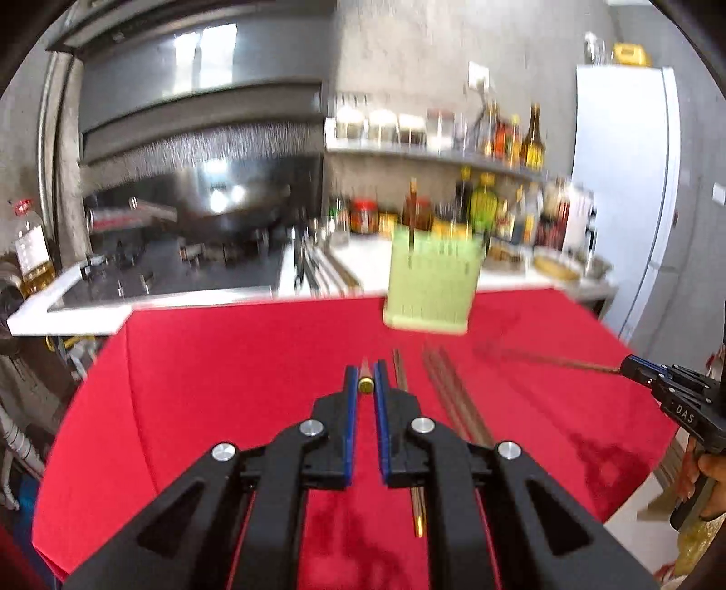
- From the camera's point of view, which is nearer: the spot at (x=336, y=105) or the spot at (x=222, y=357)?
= spot at (x=222, y=357)
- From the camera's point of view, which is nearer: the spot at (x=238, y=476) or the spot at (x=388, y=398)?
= spot at (x=238, y=476)
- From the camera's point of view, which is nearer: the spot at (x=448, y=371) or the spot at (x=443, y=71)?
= spot at (x=448, y=371)
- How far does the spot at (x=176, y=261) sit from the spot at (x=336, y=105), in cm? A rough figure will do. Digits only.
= 64
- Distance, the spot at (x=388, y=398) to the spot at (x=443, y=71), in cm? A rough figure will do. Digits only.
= 101
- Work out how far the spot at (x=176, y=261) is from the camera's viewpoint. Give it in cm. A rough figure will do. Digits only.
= 62
